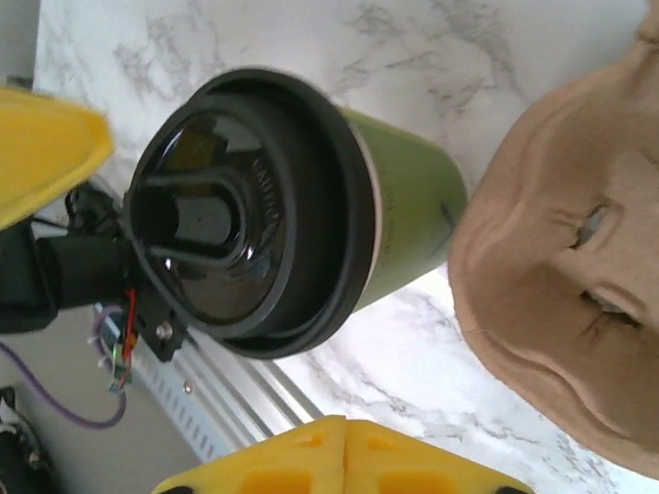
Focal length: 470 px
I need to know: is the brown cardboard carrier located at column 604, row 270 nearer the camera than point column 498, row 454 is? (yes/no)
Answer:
yes
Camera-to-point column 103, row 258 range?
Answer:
about 15.1 inches
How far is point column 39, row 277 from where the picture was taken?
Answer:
about 13.4 inches
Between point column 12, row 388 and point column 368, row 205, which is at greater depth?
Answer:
point column 12, row 388
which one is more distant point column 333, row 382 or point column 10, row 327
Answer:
point column 10, row 327
